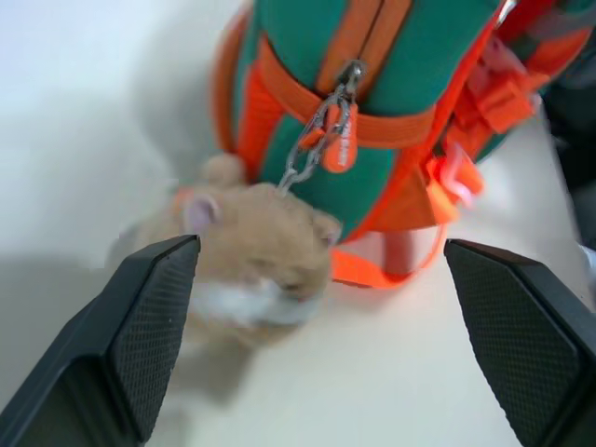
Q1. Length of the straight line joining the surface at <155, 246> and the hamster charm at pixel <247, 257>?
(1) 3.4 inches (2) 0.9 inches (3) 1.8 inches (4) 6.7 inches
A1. (3)

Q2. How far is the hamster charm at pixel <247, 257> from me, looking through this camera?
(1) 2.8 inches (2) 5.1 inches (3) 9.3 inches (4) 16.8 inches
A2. (2)

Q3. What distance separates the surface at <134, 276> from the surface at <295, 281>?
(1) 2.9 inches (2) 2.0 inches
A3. (1)

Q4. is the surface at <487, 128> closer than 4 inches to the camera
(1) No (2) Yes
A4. (1)

